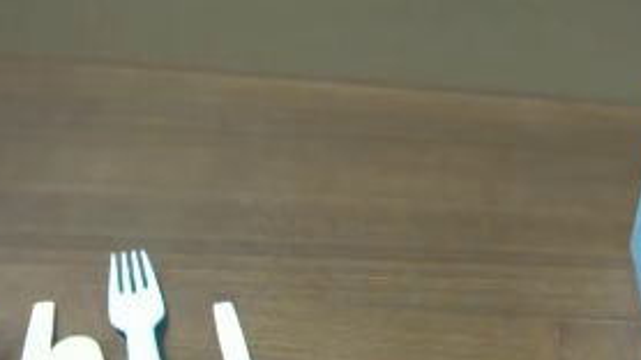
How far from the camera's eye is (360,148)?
1.726 ft

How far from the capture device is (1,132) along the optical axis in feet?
1.739

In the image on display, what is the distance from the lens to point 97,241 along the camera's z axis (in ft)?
1.385

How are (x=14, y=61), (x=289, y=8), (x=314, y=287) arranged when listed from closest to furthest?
1. (x=314, y=287)
2. (x=289, y=8)
3. (x=14, y=61)

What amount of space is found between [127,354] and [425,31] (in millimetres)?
359

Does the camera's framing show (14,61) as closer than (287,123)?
No

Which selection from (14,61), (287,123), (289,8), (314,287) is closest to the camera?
(314,287)

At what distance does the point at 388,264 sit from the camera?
0.412m

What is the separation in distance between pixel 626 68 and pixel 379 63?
0.656 feet

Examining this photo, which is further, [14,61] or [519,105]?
[14,61]

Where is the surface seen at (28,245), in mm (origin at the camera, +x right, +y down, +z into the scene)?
(-157, 35, 417)

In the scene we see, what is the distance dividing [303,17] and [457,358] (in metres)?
0.339

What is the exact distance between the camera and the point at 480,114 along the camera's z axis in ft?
1.897

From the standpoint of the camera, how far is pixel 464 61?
23.74 inches

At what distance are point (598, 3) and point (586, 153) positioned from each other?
4.91 inches

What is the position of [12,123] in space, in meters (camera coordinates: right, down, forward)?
(-0.215, -0.040, 0.541)

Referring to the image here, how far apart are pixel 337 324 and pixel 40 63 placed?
399 mm

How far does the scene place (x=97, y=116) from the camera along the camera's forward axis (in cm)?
55.6

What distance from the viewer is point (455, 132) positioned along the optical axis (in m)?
0.553

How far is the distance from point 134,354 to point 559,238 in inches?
9.72

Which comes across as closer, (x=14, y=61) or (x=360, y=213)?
(x=360, y=213)

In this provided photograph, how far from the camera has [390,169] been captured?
1.645 feet

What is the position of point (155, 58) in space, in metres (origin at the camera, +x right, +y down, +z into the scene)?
(-0.136, -0.101, 0.634)
